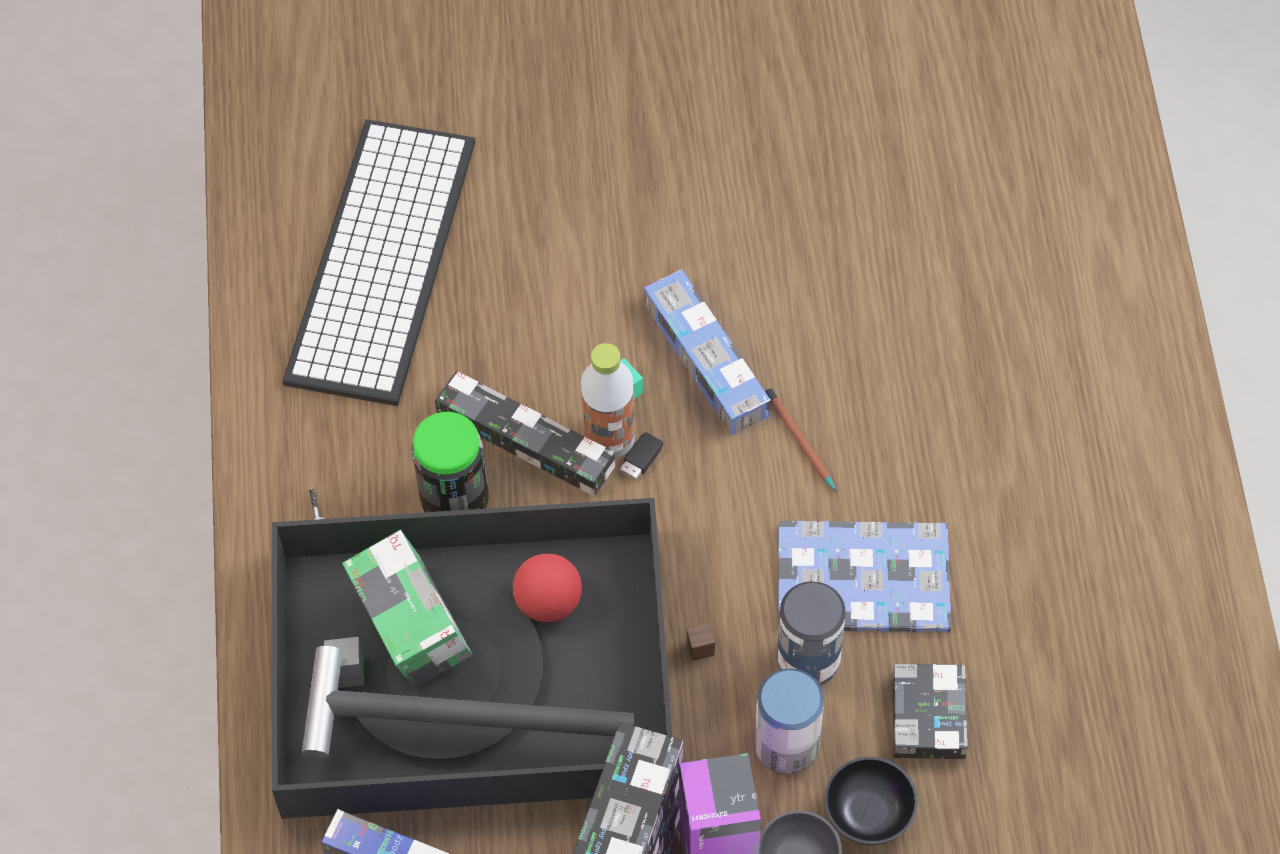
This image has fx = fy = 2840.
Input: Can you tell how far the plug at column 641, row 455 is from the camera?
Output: 306 cm
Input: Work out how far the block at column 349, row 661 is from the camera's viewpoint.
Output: 290 cm
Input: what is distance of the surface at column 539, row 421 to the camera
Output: 306 cm
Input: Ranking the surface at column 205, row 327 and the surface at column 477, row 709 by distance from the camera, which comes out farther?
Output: the surface at column 205, row 327
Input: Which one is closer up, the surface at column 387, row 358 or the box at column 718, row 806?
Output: the box at column 718, row 806
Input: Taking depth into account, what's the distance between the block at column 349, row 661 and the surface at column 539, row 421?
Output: 35 cm
